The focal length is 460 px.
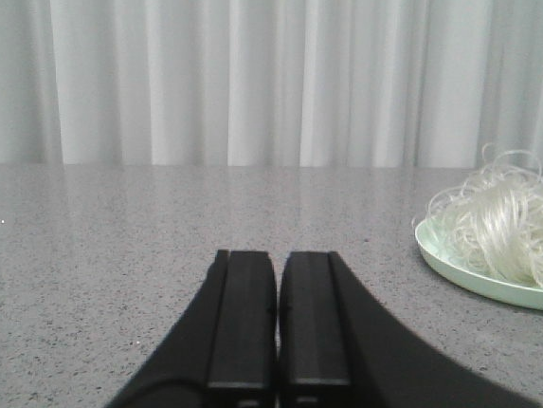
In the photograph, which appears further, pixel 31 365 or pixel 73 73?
pixel 73 73

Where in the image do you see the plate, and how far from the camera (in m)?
(447,265), 0.379 m

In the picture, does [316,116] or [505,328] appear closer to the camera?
[505,328]

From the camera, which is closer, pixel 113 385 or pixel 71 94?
pixel 113 385

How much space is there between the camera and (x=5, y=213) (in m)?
0.555

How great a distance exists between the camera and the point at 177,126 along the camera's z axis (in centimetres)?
79.5

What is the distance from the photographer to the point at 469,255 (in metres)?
0.390

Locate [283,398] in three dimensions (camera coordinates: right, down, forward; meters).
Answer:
(0.002, 0.032, 0.080)

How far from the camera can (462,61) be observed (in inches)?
29.65

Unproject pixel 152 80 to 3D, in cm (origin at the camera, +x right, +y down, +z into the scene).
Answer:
(-19.8, -20.5, 76.4)

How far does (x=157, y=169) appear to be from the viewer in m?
0.779

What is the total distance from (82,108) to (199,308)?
77.7 centimetres

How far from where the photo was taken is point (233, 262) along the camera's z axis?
109 mm

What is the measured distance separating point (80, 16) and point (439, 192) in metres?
0.618

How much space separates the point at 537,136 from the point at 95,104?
75.5 centimetres

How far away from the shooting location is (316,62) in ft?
2.450

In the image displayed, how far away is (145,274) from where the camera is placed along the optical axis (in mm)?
405

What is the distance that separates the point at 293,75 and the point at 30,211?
442 millimetres
